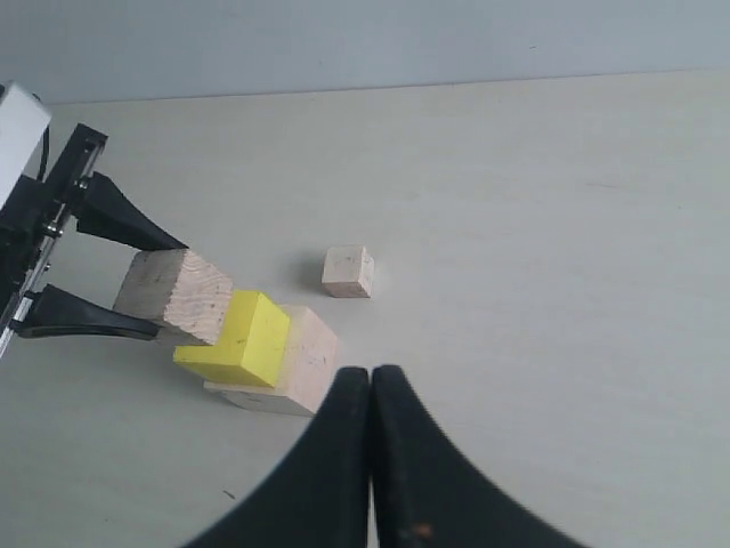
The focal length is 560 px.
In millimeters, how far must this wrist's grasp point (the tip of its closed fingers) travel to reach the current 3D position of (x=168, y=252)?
286

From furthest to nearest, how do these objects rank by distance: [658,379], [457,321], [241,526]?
[457,321], [658,379], [241,526]

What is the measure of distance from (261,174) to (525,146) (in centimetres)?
31.4

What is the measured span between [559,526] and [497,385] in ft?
0.370

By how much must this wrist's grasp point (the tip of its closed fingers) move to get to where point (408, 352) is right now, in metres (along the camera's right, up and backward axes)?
(0.041, -0.059, -0.401)

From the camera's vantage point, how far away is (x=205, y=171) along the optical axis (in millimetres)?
730

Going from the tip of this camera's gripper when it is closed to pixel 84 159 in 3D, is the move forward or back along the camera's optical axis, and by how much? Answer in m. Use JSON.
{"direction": "forward", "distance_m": 0.222}

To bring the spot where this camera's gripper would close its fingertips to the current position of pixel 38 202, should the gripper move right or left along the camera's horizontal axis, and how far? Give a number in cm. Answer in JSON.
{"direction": "left", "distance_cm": 18.7}

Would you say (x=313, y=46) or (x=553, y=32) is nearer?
(x=553, y=32)

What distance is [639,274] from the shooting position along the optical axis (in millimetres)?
490

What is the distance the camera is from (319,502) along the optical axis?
0.070m

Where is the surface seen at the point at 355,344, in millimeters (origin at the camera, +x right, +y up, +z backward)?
(-8, -89, -543)

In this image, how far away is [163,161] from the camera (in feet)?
2.510

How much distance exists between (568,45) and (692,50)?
0.115 m

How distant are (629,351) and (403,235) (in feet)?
0.772

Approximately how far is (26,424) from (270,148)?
0.417m

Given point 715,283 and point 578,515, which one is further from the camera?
point 715,283

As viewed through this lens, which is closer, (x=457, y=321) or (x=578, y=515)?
(x=578, y=515)

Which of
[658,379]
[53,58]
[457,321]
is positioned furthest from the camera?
[53,58]

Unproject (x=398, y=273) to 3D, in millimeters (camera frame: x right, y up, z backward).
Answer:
(36, -21, -565)

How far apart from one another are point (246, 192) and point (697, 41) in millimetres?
501

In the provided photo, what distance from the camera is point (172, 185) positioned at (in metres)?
0.737

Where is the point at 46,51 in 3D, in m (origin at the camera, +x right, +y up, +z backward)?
(-0.445, 0.281, -0.797)

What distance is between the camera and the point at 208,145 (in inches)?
29.64

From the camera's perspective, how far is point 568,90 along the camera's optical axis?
0.607m

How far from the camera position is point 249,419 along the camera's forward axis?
21.28 inches

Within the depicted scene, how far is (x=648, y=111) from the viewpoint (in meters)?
0.565
